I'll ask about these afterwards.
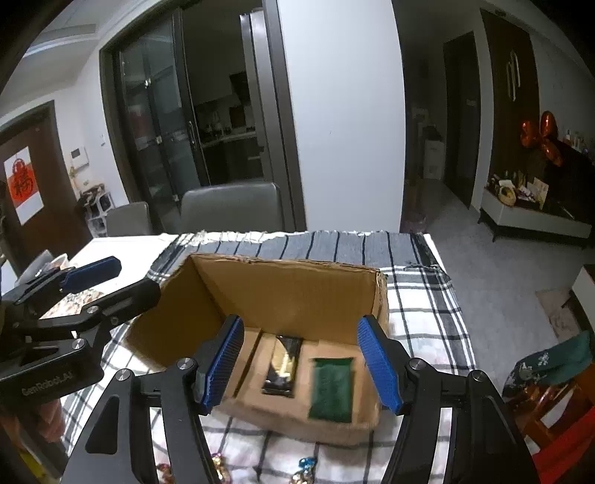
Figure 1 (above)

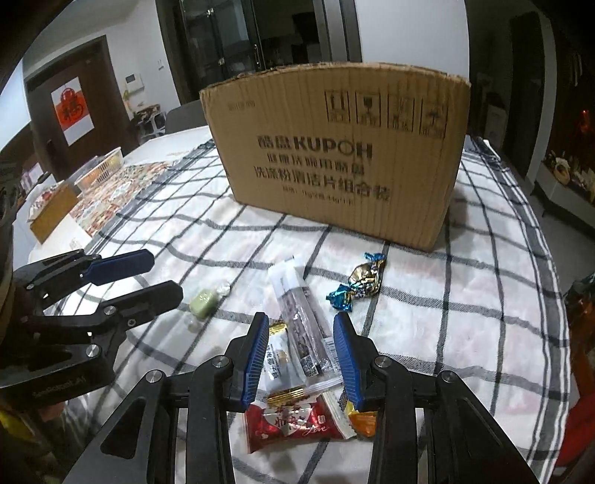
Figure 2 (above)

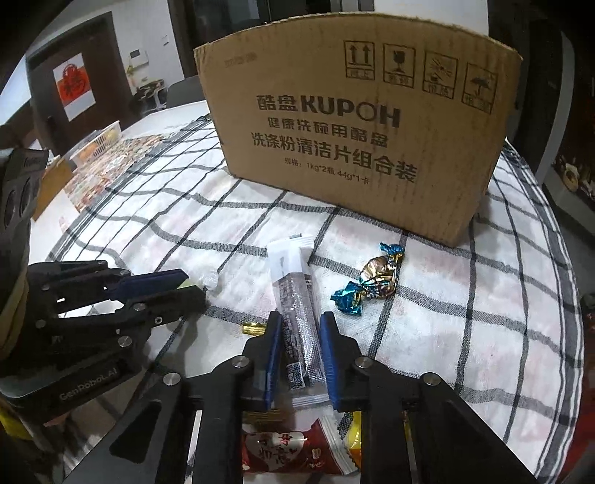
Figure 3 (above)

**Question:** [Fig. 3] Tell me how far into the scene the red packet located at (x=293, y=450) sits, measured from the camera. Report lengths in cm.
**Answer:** I'd say 7.4 centimetres.

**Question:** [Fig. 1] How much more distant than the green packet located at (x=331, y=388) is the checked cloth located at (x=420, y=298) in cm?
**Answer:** It's 10.3 centimetres farther away.

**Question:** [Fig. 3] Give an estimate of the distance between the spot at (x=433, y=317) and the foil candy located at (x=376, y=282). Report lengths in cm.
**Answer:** Somewhere around 4.5 centimetres.

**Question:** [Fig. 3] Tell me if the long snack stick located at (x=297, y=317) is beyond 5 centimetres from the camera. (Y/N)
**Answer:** Y.

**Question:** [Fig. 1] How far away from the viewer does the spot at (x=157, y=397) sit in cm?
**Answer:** Approximately 5.6 centimetres.

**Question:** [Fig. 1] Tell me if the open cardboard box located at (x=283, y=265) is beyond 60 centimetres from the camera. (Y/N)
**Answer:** N.

